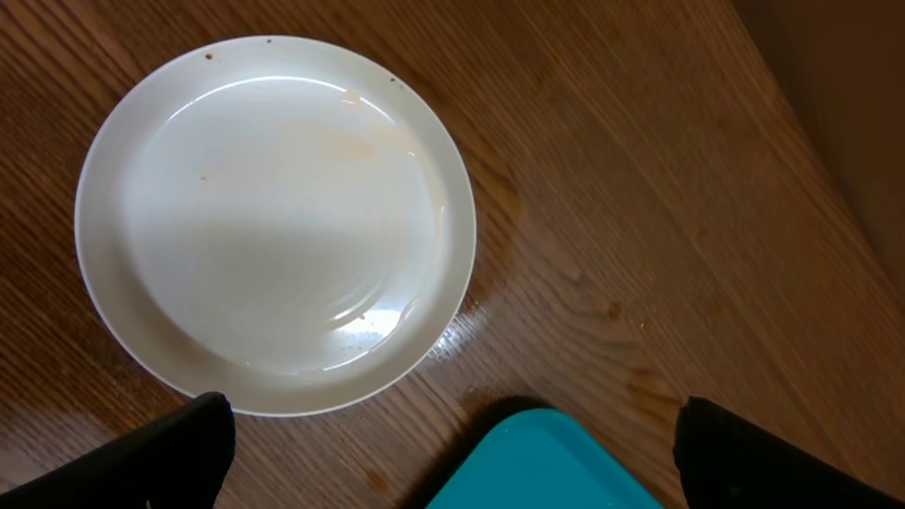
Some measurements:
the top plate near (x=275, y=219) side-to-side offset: 10 cm left
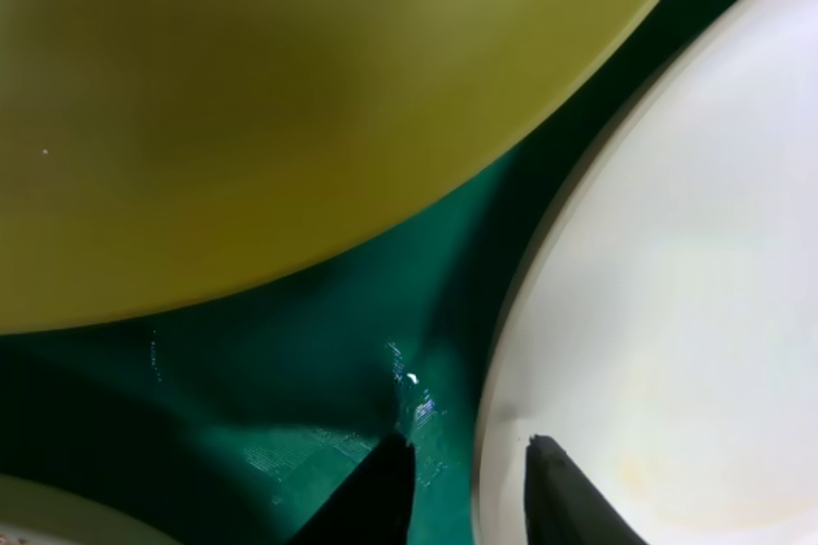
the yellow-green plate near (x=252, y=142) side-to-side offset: 3 cm left
